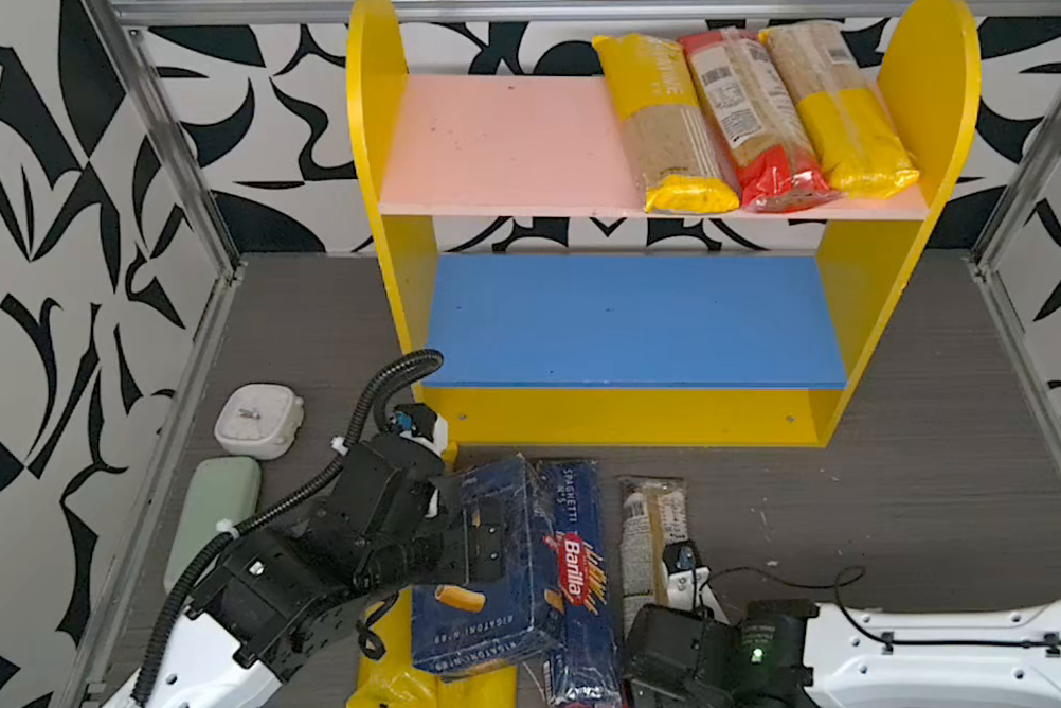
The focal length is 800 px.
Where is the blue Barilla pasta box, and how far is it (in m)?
(491, 625), 0.770 m
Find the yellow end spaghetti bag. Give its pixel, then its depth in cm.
(860, 142), 71.9 cm
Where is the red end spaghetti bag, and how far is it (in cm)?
(758, 122), 72.9 cm
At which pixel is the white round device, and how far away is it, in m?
(255, 420), 1.001 m
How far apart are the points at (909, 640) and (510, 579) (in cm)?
39.5
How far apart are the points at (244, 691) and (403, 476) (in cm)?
15.6
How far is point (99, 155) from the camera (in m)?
0.95
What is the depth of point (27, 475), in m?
0.84
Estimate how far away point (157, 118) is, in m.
1.05
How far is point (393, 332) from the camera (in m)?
0.84
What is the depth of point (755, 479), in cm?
99.8
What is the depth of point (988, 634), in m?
0.49
